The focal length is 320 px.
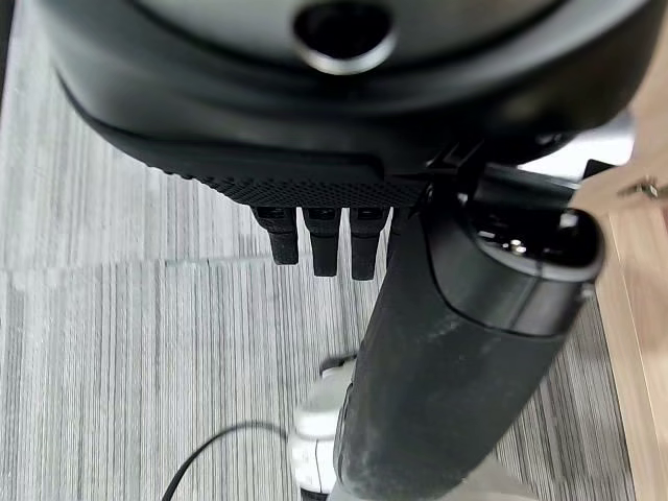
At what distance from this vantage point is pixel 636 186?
0.482 m

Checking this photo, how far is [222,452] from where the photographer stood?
1.793 ft

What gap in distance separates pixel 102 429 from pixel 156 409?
0.307 ft

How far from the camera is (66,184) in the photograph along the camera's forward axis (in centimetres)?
62.9

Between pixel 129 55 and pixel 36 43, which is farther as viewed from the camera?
pixel 36 43

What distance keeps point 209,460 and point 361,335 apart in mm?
334

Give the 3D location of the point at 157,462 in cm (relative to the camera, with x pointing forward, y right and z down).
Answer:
(54.0, -32.8, 34.0)

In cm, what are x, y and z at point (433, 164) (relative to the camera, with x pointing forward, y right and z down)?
(5.7, 1.5, -1.8)

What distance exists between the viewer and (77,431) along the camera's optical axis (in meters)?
0.545

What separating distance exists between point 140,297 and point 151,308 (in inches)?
1.18

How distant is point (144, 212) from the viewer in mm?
623

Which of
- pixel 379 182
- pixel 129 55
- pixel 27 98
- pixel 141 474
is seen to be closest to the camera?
pixel 129 55

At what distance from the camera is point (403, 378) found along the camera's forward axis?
0.216 feet

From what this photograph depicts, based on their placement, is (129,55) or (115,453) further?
(115,453)

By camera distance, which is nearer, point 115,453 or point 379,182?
point 379,182

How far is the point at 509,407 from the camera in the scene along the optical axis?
2.44 inches

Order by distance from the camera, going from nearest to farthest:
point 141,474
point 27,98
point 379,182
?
1. point 379,182
2. point 141,474
3. point 27,98

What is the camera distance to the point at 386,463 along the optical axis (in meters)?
0.082

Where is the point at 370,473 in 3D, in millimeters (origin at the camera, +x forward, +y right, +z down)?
(87, 5, 57)

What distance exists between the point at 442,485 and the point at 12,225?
0.872 m

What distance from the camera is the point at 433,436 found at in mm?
70

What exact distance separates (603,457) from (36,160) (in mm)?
1222

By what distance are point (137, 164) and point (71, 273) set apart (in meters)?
0.243
